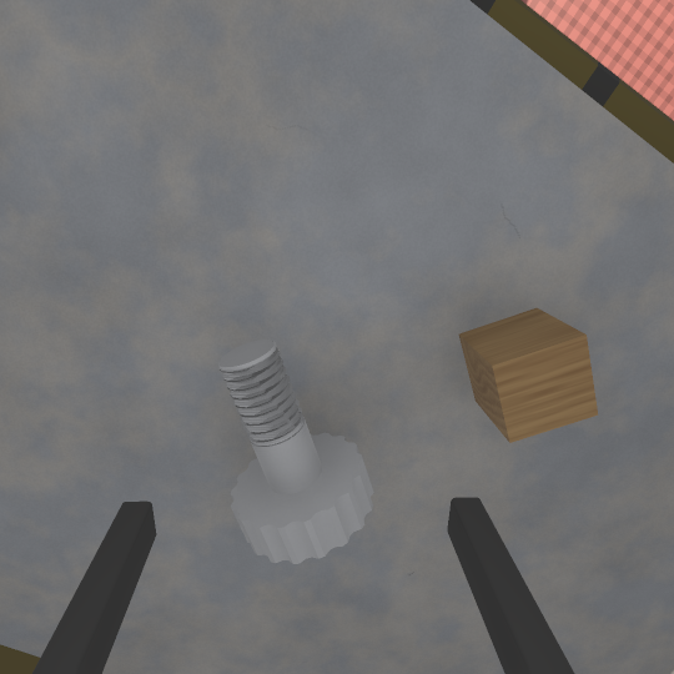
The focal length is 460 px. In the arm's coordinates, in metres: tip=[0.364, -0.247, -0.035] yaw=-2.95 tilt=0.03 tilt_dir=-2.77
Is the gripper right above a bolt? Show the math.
Bolt: at (298, 482)
Where the gripper would land: (300, 471)
Gap right in the image ≈ 0.000 m
Gap up in the image ≈ -0.004 m
Image right, in the arm's axes = (cos(yaw), sin(yaw)) = (cos(-2.95), sin(-2.95)) = (-0.982, -0.190)
Image up, in the arm's axes = (-sin(yaw), cos(yaw)) = (0.190, -0.982)
Move = gap right · image right + gap up · image up = 0.000 · (-0.982, -0.190) + (-0.004) · (0.190, -0.982) = (-0.001, 0.004) m
Goal = tip + move = (0.364, -0.247) + (-0.001, 0.004) = (0.363, -0.243) m
Distance to move = √((-0.001)² + 0.004²) = 0.004 m
Lined up (within 0.02 m)? 0.004 < 0.02, so yes
